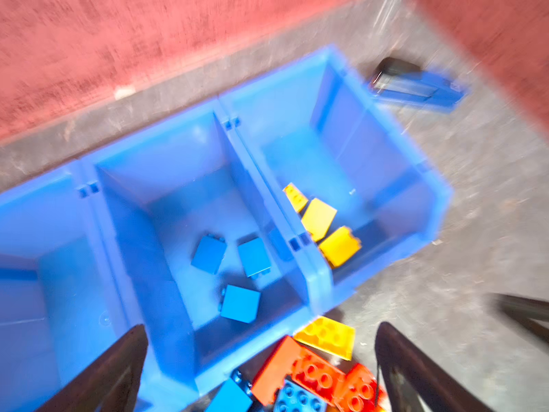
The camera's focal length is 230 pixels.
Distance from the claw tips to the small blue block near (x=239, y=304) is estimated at 17.5 centimetres.
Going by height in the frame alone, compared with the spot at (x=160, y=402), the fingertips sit higher.
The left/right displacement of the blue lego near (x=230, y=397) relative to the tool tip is 3.1 centimetres to the left.
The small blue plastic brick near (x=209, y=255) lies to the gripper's left.
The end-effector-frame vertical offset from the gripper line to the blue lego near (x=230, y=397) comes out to 18.2 centimetres down.
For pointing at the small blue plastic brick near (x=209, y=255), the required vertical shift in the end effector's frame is down.
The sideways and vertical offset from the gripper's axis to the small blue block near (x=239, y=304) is 2.4 centimetres to the left and 12.3 centimetres down.
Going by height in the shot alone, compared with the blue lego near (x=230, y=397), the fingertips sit higher.
